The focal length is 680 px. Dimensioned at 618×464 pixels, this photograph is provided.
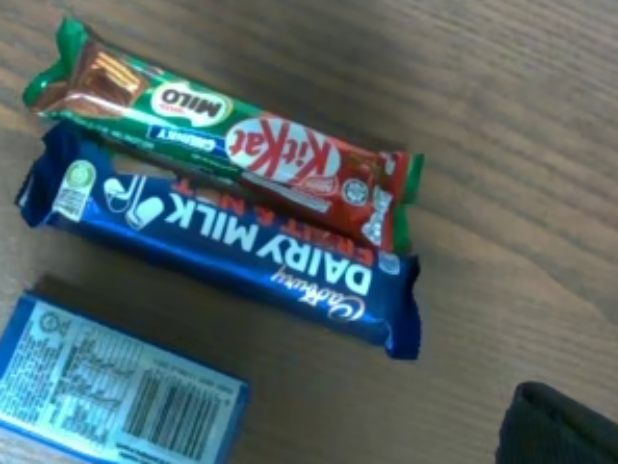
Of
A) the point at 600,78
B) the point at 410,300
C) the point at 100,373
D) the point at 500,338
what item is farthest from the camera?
the point at 600,78

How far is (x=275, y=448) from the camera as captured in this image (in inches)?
9.20

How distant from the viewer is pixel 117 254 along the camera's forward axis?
226 millimetres

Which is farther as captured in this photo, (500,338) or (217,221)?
(500,338)

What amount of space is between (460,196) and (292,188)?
7.6 cm

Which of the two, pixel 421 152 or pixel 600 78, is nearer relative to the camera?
pixel 421 152

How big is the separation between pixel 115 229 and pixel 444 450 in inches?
5.45

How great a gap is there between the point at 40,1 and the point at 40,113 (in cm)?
5.0

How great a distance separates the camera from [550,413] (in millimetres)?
92

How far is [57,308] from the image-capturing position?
196 millimetres

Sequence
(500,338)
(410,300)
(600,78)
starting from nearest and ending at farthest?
(410,300) < (500,338) < (600,78)

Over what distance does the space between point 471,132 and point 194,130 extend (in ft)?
0.389

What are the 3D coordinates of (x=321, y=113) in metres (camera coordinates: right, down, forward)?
(0.004, -0.046, 0.262)

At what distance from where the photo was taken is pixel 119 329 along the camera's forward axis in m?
0.201

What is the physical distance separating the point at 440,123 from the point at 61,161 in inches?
5.88

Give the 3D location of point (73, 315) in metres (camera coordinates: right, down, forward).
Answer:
(-0.071, 0.025, 0.197)

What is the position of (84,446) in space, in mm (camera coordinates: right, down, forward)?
(-65, 62, 193)

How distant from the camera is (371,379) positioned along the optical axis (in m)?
0.250

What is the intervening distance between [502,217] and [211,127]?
124mm

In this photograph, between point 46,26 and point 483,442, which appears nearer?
point 46,26

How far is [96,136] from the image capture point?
21.9 cm

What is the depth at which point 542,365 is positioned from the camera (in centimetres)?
27.4

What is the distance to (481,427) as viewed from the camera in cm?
26.1
